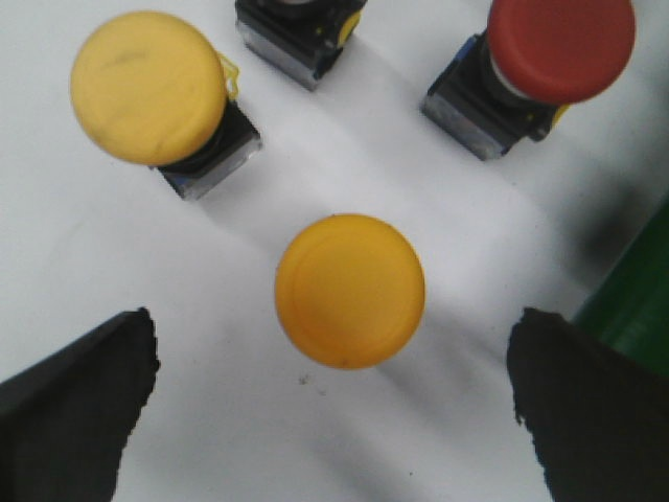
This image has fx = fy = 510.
Query: Estimate the distance between the camera and the spot at pixel (462, 99).
Result: 17.2 cm
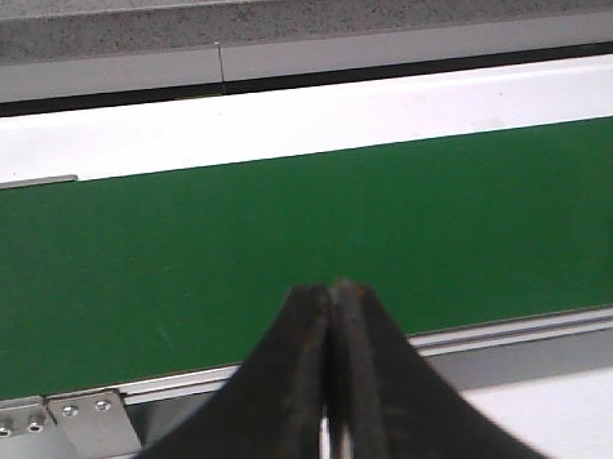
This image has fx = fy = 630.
Query: Estimate the distance between the camera and the spot at pixel (300, 320).
Result: 10.0 cm
